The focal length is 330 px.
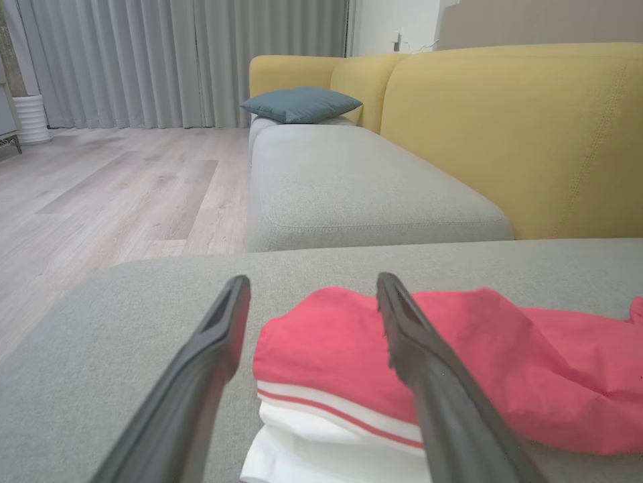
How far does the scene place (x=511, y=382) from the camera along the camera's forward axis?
19.9cm

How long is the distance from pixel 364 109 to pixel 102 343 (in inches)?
68.64

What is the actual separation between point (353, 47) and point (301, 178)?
2.808 m

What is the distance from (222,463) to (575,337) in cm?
28.2

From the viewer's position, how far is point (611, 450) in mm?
199

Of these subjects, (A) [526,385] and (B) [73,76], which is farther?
(B) [73,76]

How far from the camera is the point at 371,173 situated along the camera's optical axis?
82.0 centimetres

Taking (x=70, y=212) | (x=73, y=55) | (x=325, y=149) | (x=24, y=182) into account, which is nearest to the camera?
(x=325, y=149)

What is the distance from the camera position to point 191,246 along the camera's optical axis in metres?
1.204

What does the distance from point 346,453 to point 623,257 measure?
506 mm

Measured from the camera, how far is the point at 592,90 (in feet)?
1.965

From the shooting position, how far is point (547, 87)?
68.7cm

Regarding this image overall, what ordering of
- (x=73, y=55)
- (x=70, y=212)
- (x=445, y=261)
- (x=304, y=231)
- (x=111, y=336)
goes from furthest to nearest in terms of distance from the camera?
(x=73, y=55) > (x=70, y=212) > (x=304, y=231) > (x=445, y=261) > (x=111, y=336)

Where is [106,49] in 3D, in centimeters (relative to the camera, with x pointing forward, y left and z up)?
(302.5, 203.5, 181.4)

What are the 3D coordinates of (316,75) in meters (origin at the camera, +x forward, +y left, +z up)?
(2.638, 0.041, 1.314)

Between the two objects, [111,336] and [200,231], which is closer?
[111,336]

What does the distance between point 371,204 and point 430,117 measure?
647 millimetres

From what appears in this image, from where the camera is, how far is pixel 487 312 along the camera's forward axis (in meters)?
0.212

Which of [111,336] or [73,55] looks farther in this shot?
[73,55]

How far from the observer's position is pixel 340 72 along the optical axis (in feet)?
7.642

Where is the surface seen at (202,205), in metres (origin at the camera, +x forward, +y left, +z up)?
(1.571, 0.574, 0.173)

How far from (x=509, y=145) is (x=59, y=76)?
3975 millimetres

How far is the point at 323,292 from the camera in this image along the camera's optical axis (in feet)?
0.838
